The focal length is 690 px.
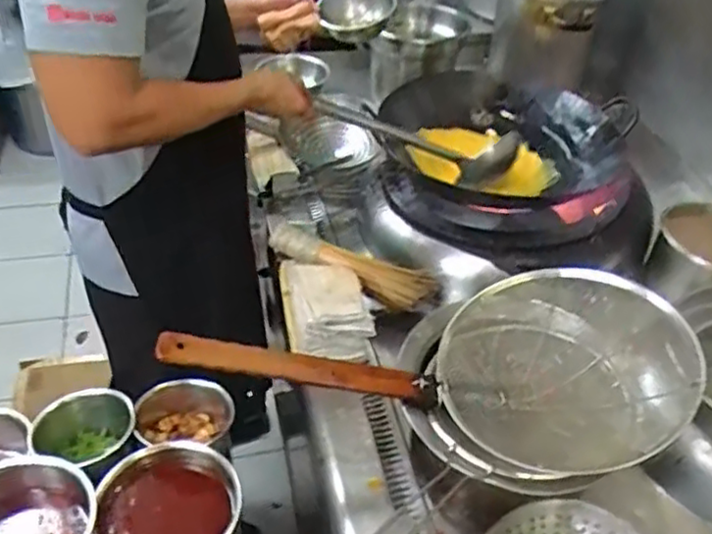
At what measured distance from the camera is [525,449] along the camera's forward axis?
784 millimetres

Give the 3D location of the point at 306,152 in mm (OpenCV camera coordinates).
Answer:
(-101, -233, 1409)

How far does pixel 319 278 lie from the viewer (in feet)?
3.235

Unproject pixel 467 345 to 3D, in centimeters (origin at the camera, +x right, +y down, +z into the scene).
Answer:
(14.3, 10.0, 88.7)

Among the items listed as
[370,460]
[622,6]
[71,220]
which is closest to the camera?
[370,460]

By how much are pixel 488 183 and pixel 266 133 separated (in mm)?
481

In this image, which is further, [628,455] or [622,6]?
[622,6]

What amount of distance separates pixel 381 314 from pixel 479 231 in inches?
8.40

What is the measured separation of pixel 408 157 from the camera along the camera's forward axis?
1.233 meters

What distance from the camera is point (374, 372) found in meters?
0.818

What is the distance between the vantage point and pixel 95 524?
2.403ft

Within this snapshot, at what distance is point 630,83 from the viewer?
1626 millimetres

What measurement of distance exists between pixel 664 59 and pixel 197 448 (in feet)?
4.313

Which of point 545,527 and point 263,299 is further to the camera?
point 263,299

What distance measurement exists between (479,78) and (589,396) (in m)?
0.625

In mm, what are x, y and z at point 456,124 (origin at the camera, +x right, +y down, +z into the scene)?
(184, -261, 1263)

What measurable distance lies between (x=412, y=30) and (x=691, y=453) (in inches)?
38.47

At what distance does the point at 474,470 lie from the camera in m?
0.744

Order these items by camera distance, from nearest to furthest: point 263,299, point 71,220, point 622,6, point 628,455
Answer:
point 628,455 < point 71,220 < point 263,299 < point 622,6

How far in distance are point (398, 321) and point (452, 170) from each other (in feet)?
0.894

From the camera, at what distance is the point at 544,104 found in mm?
1286

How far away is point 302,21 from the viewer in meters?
1.241

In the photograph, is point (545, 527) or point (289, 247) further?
point (289, 247)
